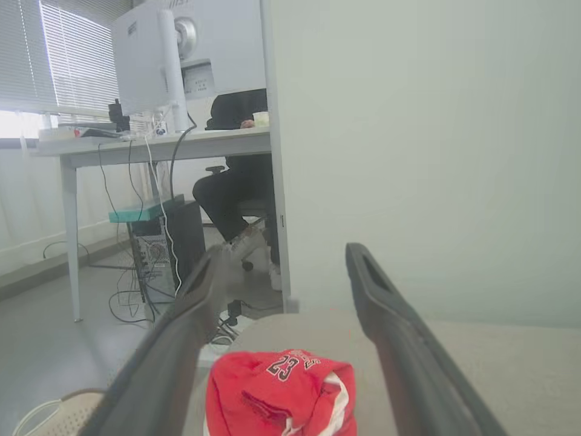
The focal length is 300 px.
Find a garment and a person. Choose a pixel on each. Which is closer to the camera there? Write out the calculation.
Garment: at (282, 393), depth ≈ 32.5 cm
Person: at (233, 182), depth ≈ 174.7 cm
Comparison: 32.5 < 174.7
Closer to the camera: garment
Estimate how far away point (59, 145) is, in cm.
111.7
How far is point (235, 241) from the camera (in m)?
1.870
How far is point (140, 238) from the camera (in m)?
1.429
